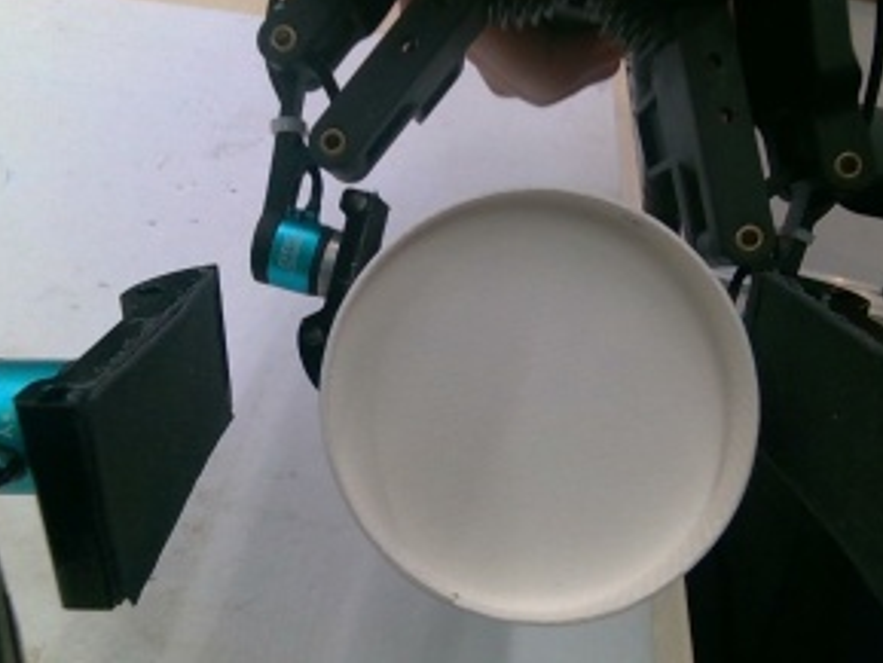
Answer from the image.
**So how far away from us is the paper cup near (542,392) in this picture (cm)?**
8.1

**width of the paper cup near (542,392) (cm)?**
5.2

